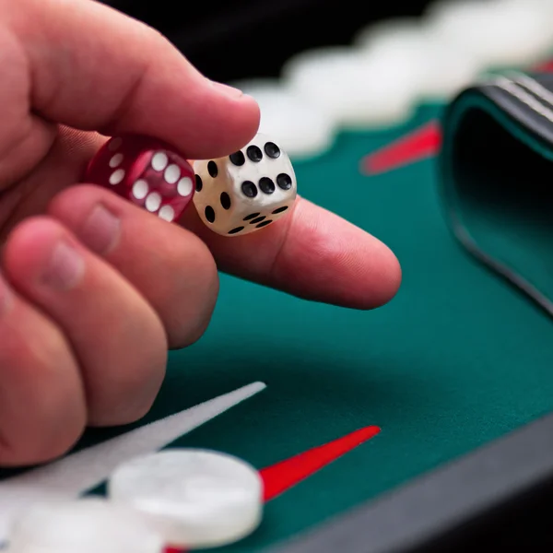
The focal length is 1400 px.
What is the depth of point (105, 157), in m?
0.199
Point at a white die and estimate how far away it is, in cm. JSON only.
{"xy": [245, 188], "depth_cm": 20.3}
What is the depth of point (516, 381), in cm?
21.6
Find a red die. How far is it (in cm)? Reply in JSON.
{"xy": [145, 174], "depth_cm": 19.3}
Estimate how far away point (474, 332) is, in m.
0.231
